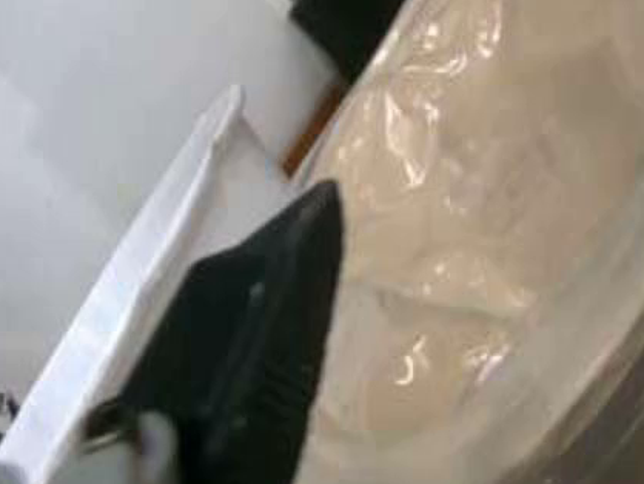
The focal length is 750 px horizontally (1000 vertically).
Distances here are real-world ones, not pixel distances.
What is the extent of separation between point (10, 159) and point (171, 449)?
0.560m

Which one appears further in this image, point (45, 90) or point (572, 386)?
point (45, 90)

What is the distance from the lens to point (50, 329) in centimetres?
63.3

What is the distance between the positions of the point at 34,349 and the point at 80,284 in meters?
0.049

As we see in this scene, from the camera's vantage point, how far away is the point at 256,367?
100 millimetres

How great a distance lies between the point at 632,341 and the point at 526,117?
0.376ft

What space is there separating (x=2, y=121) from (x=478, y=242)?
485 millimetres

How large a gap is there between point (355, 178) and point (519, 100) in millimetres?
57

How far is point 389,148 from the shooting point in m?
0.239

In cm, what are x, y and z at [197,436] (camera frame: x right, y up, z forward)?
(-1.3, -1.6, 9.1)

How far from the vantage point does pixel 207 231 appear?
0.930ft

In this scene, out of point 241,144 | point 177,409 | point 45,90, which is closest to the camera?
point 177,409

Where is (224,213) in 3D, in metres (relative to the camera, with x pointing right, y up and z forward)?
(-0.034, 0.009, 0.292)

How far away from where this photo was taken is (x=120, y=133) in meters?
0.590

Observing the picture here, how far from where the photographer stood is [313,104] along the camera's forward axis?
597mm

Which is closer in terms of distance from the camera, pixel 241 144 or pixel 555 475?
pixel 555 475

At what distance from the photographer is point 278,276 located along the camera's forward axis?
11.1cm

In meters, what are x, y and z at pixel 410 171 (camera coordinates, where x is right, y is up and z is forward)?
(0.028, 0.016, 0.231)

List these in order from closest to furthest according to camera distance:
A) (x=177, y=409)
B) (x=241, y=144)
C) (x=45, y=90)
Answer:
(x=177, y=409)
(x=241, y=144)
(x=45, y=90)

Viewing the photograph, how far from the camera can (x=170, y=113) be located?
1.929ft

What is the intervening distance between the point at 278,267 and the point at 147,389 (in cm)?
2.3

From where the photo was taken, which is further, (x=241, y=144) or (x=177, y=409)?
(x=241, y=144)

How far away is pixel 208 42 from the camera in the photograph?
57.6 cm
